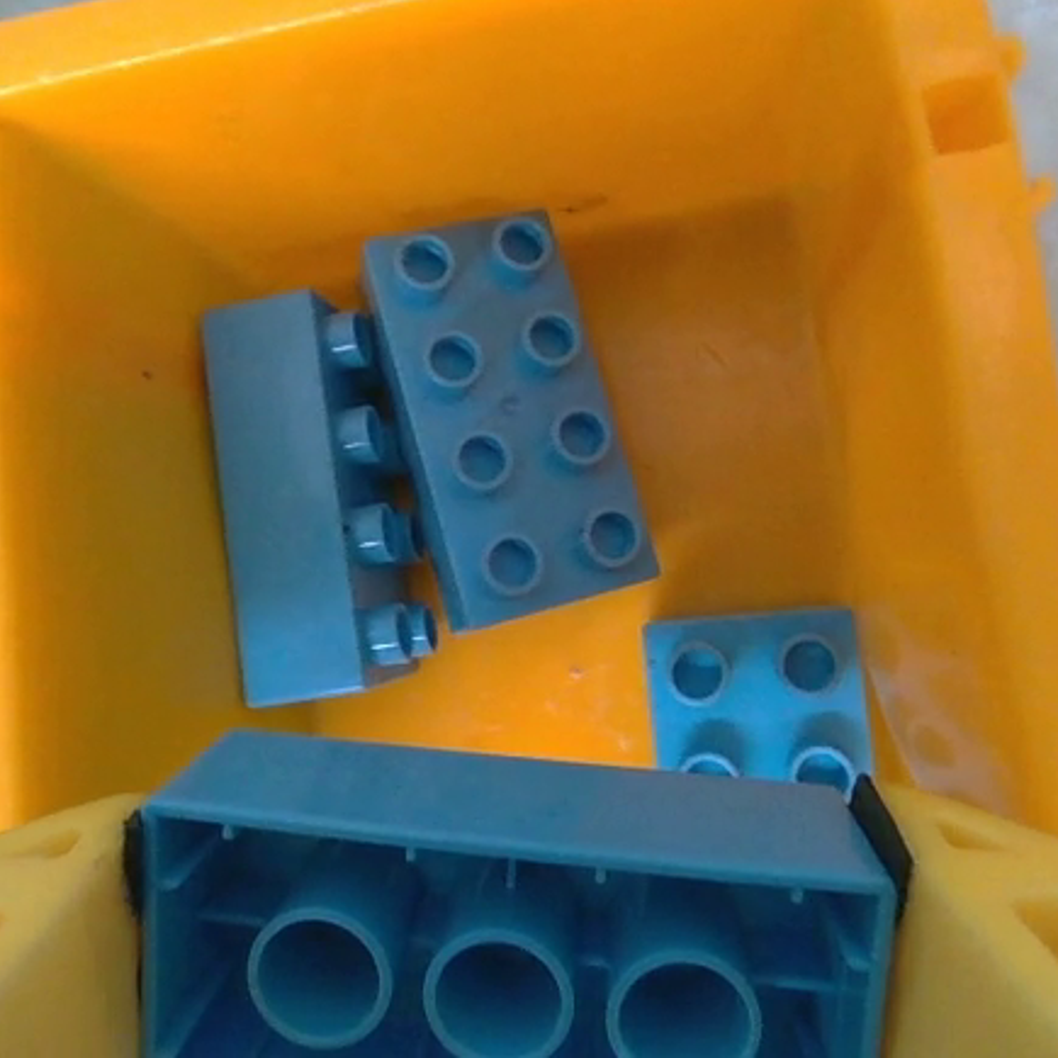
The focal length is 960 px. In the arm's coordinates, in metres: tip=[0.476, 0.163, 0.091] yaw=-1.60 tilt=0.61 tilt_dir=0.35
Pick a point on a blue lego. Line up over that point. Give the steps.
Blue lego: pixel (531, 511)
Going straight down, the gripper lands at: (507, 846)
Offset right in the image ≈ -0.009 m, after correcting for the viewing angle (in raw pixels, the point is right of the landing spot)
Offset up in the image ≈ 0.038 m
Image right, in the arm's axes = (cos(yaw), sin(yaw)) = (cos(-1.60), sin(-1.60)) = (-0.029, -1.000)
Image up, in the arm's axes = (-sin(yaw), cos(yaw)) = (1.000, -0.029)
Move = offset right · image right + offset up · image up = -0.009 · (-0.029, -1.000) + 0.038 · (1.000, -0.029) = (0.038, 0.008) m
New position = tip + move = (0.476, 0.163) + (0.038, 0.008) = (0.514, 0.171) m
Length of the move = √(0.038² + 0.008²) = 0.039 m
Lined up before the move (within 0.02 m)? 0.039 ≥ 0.02, so no
